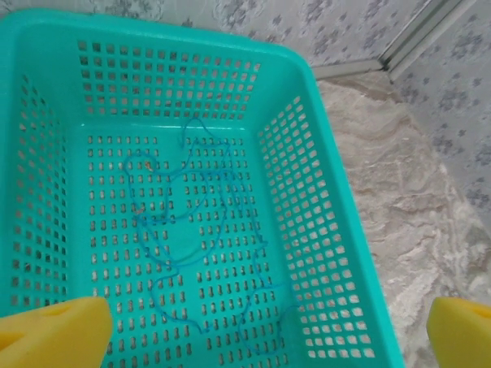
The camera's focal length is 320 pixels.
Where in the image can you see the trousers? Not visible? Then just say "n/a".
n/a
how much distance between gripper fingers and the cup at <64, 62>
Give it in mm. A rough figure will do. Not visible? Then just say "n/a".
n/a
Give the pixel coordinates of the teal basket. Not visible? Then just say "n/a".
<325, 244>
